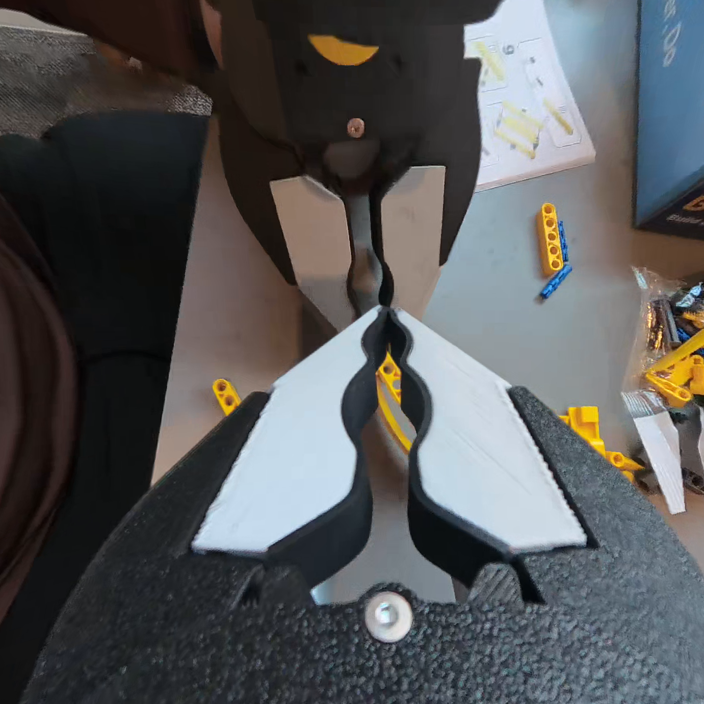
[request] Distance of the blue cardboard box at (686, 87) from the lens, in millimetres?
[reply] 195
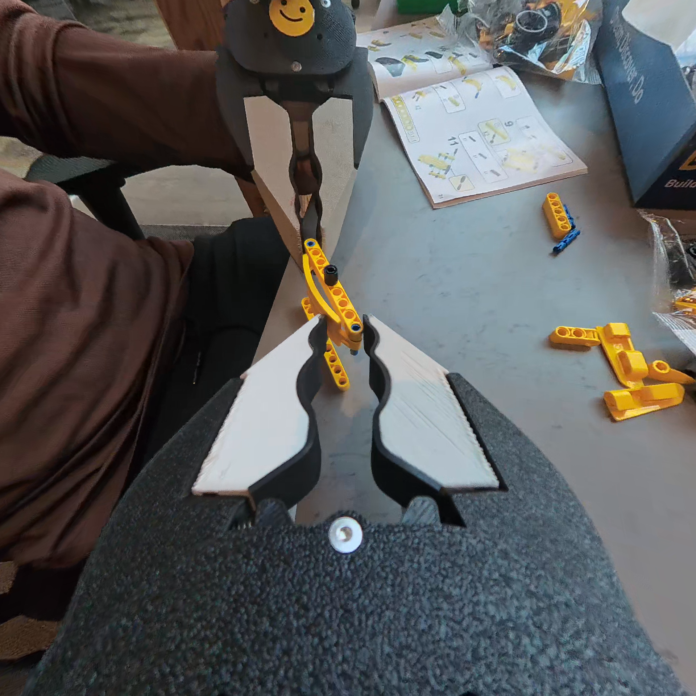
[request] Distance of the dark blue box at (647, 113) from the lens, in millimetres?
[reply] 210
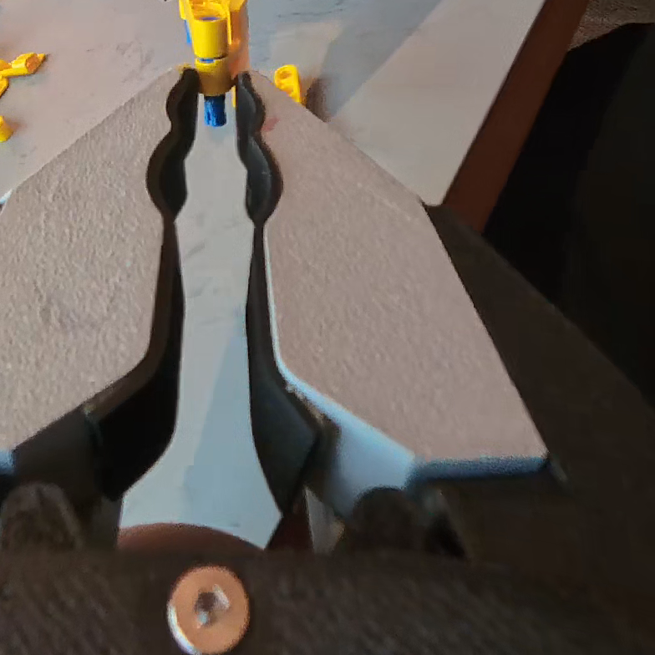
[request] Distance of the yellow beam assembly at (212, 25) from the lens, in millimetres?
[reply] 127
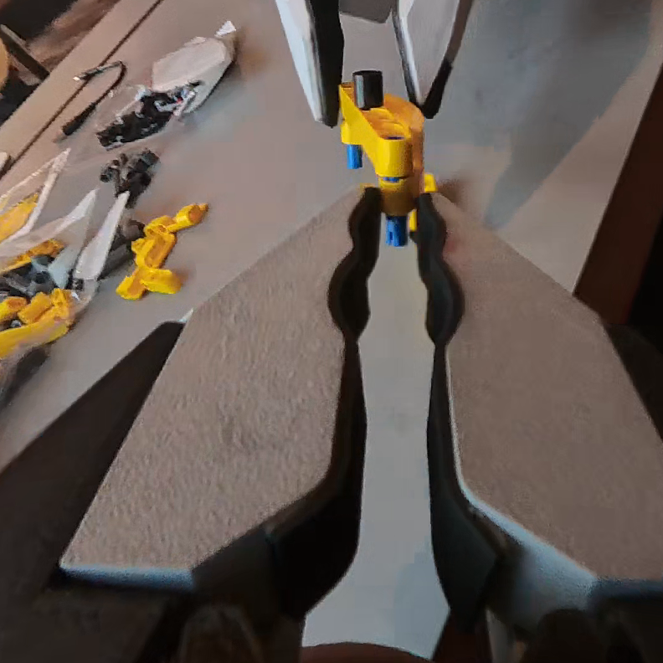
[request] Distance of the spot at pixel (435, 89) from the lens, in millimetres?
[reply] 175
